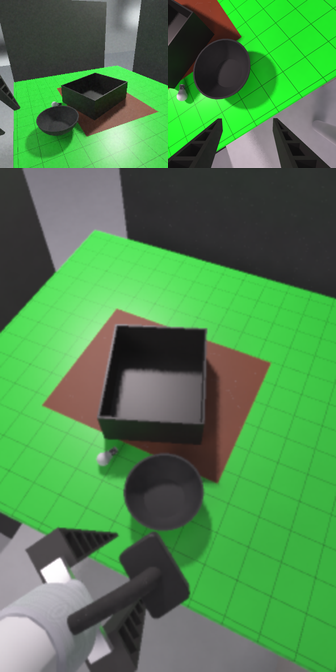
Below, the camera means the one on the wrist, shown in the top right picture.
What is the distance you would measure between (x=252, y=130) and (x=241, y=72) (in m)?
0.973

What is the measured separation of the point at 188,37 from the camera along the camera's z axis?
0.760 ft

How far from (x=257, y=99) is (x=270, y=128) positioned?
0.931 metres

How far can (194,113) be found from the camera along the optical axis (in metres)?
0.249

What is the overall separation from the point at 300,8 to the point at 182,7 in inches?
8.79

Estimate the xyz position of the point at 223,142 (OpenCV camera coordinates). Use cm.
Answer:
(-5.2, 10.7, 22.1)

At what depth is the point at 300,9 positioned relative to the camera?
23.4cm

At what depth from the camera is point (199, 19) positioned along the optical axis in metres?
0.228

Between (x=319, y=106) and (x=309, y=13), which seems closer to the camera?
(x=309, y=13)

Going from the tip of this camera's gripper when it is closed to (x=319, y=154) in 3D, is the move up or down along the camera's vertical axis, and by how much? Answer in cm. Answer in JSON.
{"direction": "down", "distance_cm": 49.6}

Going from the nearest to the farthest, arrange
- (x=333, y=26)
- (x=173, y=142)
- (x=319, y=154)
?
(x=333, y=26) < (x=173, y=142) < (x=319, y=154)

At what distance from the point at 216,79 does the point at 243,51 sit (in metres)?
0.081

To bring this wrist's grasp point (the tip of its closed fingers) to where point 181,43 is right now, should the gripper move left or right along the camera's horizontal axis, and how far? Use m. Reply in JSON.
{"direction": "left", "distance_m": 0.128}

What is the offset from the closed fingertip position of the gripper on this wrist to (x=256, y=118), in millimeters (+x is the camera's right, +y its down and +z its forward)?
(14, 10, 63)

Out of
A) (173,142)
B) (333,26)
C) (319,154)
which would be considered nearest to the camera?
(333,26)

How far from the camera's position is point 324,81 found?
197 millimetres

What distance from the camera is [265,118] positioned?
21.0cm

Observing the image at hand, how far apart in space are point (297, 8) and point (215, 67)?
200 millimetres

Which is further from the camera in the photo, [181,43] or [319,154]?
[319,154]

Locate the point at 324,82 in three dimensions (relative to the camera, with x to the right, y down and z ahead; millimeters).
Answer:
(119, -2, 197)

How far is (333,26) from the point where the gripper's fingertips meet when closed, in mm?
220

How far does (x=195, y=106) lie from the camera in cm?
25.1

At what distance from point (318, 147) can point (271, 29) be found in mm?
1045

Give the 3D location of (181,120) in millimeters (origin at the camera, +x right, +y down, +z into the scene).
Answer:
(-149, 77, 253)

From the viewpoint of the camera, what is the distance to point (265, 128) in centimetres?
107.4

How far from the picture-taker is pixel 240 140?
1.110m

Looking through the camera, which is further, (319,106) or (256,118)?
(319,106)
